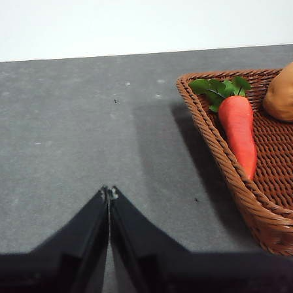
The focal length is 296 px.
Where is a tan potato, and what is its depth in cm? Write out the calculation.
Pixel: (291, 89)
Edges: (287, 65), (287, 121)
Apparent span = 121 - 65 = 56 px
Physical span: about 7.2 cm
Distance = focal length * physical span / apparent span = 296 * 7.2 / 56 = 38.1 cm
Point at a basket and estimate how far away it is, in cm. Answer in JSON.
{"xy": [221, 149], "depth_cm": 26.3}
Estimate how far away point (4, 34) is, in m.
0.704
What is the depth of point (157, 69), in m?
0.635
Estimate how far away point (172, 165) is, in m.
0.347
